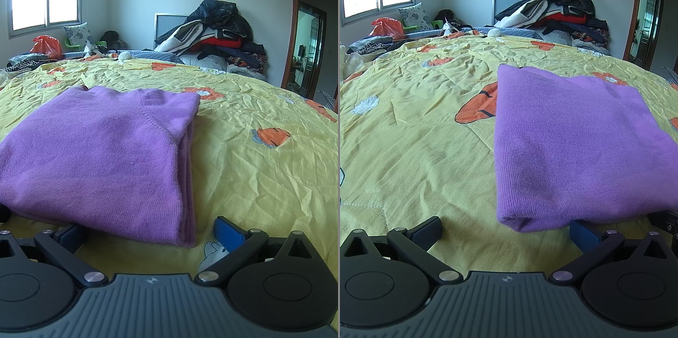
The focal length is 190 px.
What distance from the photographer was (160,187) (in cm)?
14.6

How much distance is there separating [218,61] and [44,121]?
197.8cm

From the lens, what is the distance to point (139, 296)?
47 millimetres

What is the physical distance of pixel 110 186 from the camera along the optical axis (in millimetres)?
149

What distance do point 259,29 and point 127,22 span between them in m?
1.933

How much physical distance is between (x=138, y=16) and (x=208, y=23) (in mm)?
1349

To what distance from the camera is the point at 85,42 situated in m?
2.006

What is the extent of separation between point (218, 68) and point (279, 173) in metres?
1.899

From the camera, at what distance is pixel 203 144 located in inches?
9.42

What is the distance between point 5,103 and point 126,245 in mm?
537

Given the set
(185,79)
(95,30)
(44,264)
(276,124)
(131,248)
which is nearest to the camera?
(44,264)

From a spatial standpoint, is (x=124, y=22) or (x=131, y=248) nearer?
(x=131, y=248)

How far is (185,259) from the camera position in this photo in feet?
0.406

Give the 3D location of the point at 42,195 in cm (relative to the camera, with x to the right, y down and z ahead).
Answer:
(-10.2, 2.1, 13.3)

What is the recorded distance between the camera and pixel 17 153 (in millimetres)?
165

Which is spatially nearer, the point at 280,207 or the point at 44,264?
the point at 44,264

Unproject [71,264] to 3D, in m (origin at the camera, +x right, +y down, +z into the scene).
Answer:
(-0.035, 0.035, 0.059)

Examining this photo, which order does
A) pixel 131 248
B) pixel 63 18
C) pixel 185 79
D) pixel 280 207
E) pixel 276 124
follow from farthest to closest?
pixel 63 18 → pixel 185 79 → pixel 276 124 → pixel 280 207 → pixel 131 248

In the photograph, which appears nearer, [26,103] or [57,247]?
[57,247]

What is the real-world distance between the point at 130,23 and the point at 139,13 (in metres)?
0.221

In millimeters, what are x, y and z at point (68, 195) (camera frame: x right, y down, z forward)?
(-79, 21, 137)

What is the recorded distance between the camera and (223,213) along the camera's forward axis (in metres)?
0.157

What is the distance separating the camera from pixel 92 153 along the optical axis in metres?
0.174
